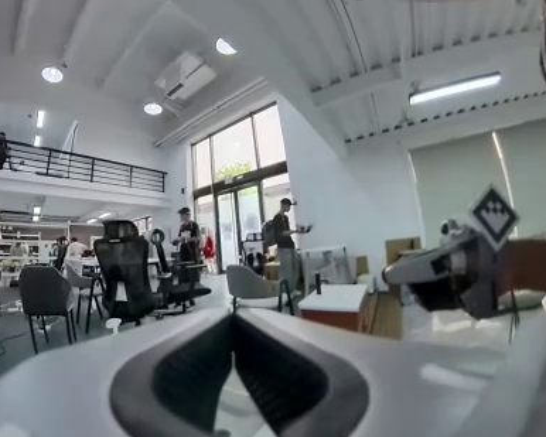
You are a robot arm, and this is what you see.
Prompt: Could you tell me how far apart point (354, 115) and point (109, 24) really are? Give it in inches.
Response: Roughly 220.9 in.

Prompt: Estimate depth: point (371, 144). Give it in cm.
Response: Roughly 392.1 cm.

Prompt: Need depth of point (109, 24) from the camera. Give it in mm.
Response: Roughly 2793 mm.

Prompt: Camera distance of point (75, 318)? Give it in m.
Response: Roughly 1.901 m.

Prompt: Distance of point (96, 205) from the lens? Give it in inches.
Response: Roughly 209.2 in.

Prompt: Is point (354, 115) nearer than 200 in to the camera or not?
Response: Yes.

